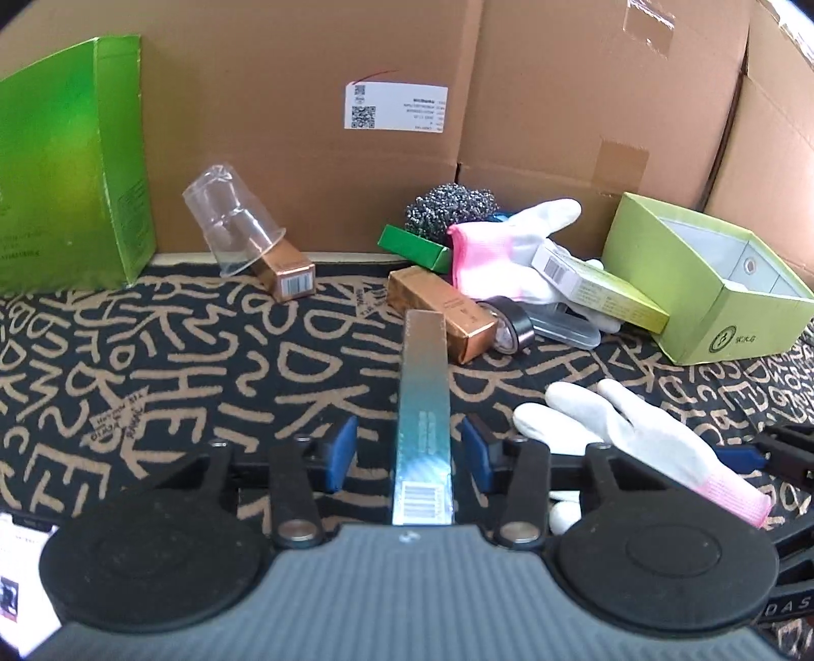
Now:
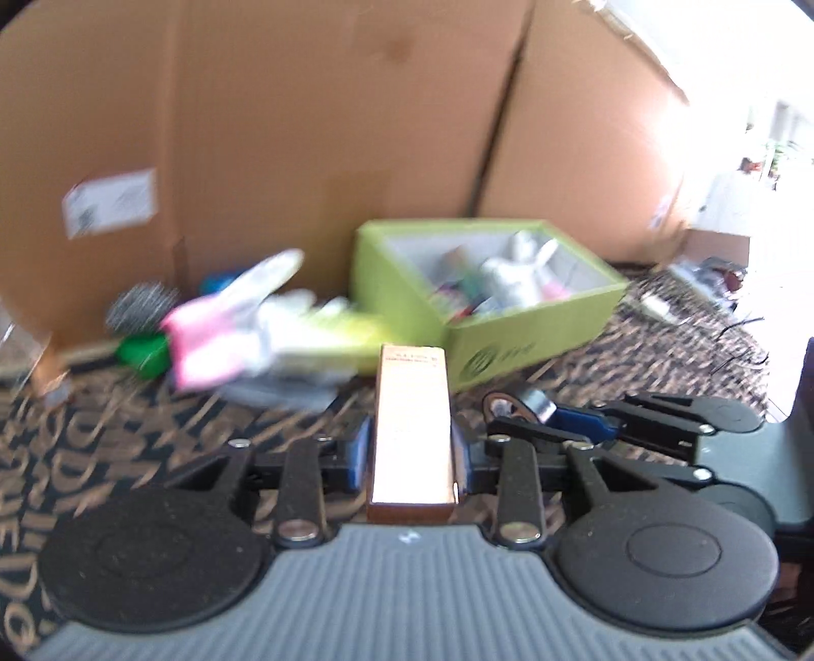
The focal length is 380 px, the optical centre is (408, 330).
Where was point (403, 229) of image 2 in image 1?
[654, 207]
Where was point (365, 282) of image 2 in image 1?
[620, 250]
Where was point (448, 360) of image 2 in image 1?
[707, 327]
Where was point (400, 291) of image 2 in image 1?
[666, 258]
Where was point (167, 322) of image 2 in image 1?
[452, 234]
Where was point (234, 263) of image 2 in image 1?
[506, 201]
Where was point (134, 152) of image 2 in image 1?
[430, 66]
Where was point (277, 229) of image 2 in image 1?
[552, 178]
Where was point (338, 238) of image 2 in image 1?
[602, 203]
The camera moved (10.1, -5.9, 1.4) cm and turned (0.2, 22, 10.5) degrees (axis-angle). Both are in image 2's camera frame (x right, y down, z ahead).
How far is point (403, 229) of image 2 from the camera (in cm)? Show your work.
Match in image 1: (654, 207)
Lens distortion: too large to triangulate
Estimated depth ≈ 39.0 cm
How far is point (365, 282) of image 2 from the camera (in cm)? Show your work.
Match in image 1: (620, 250)
Lens distortion: too large to triangulate
Estimated depth ≈ 38.0 cm
